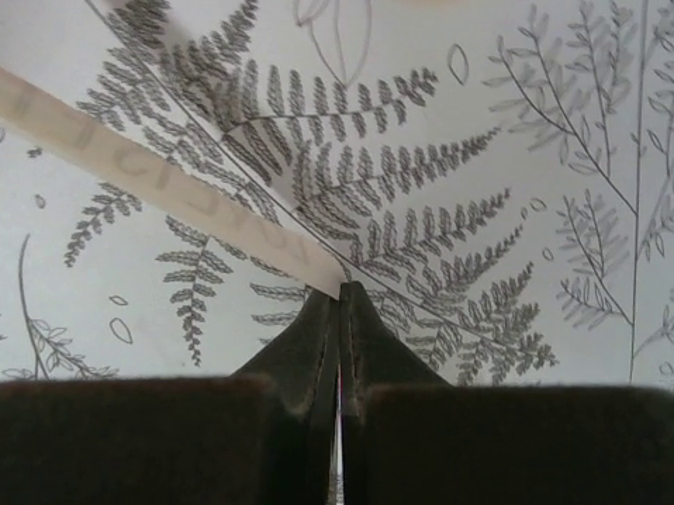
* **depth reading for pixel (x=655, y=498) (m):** 0.031
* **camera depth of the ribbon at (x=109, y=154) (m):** 0.122
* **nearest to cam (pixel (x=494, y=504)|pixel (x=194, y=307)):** pixel (x=494, y=504)
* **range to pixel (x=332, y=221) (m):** 0.143
